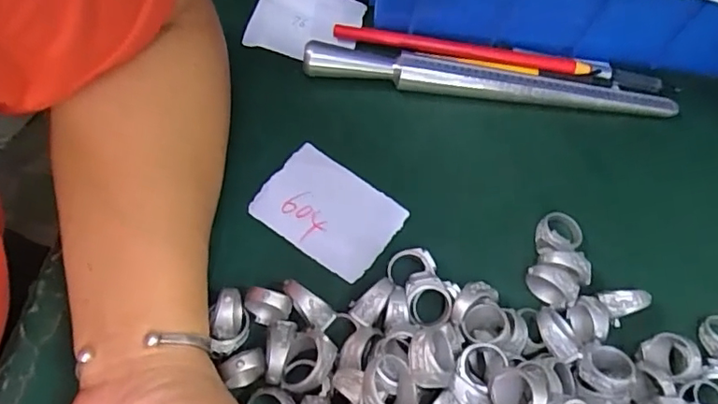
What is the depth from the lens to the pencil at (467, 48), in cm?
35.7
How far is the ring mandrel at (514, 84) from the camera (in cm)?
34.5
